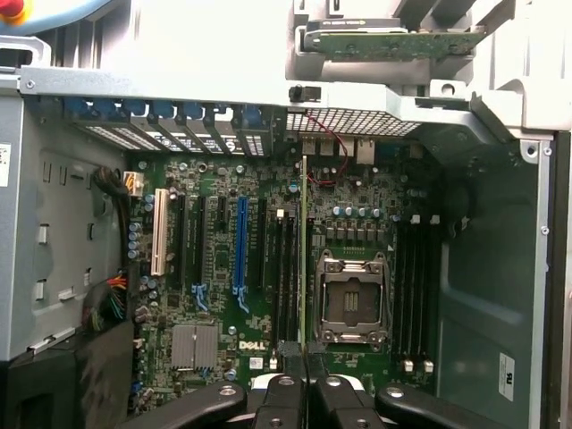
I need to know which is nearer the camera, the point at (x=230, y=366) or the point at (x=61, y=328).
point at (x=61, y=328)

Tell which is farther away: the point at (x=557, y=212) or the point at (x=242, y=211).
point at (x=242, y=211)

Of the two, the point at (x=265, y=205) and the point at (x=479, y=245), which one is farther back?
point at (x=265, y=205)

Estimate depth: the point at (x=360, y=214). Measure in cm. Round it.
36

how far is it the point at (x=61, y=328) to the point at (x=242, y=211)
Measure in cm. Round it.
18

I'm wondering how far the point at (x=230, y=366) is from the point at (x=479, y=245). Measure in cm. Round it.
27

